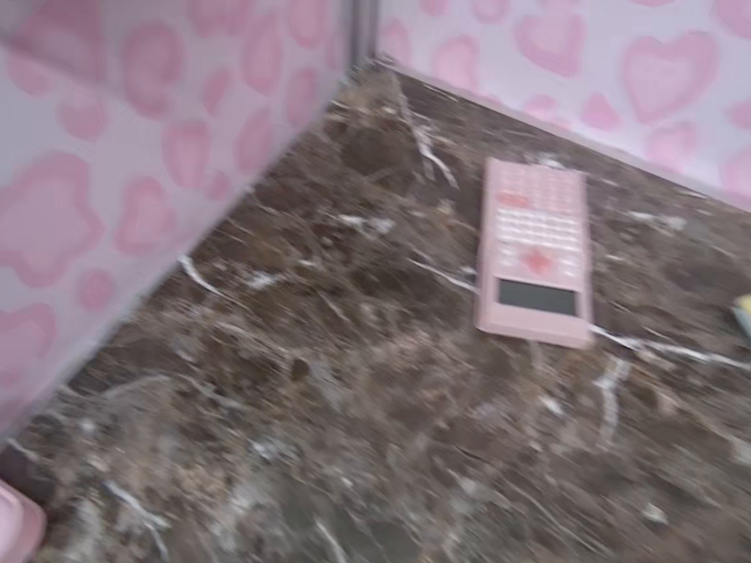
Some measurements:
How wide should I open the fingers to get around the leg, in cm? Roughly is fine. Not in frame
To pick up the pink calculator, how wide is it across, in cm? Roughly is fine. 9
